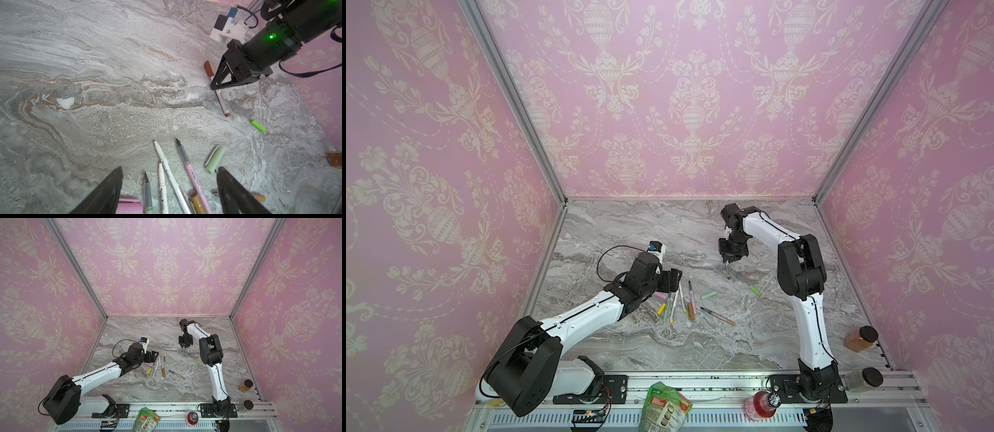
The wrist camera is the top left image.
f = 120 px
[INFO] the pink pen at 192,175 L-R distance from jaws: Right 4cm
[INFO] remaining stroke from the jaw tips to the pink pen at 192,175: 7cm
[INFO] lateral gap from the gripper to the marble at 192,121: Right 5cm
